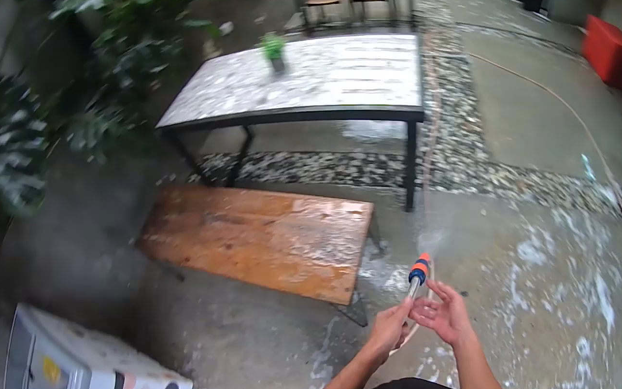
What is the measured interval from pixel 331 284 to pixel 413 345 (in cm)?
62.0

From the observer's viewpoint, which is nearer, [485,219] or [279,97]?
[279,97]

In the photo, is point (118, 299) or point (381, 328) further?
point (118, 299)

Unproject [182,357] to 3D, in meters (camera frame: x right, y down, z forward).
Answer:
(-0.742, 0.879, 1.360)

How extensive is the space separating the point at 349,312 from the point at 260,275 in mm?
454

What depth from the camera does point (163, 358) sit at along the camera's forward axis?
1.35 m

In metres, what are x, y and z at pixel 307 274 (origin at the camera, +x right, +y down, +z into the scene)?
(-0.014, 0.266, 0.963)

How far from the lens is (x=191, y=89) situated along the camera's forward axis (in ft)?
4.79

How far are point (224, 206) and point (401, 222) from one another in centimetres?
88.1

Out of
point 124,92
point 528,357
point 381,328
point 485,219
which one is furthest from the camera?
point 485,219

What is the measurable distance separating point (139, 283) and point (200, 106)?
1151mm

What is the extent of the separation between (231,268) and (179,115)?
777mm

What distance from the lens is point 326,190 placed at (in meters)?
1.77

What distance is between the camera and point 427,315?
19.23 inches

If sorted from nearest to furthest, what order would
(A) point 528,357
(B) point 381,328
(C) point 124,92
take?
(B) point 381,328, (A) point 528,357, (C) point 124,92

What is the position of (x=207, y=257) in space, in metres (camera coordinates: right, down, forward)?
(-0.415, 0.239, 1.110)

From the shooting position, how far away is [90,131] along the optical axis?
0.95 metres

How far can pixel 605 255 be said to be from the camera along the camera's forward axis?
1.03 metres

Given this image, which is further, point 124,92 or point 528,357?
point 124,92

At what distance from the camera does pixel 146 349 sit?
4.520ft

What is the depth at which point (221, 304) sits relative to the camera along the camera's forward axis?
59.78 inches

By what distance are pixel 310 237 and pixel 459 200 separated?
3.124ft

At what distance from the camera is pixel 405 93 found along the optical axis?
96.7cm
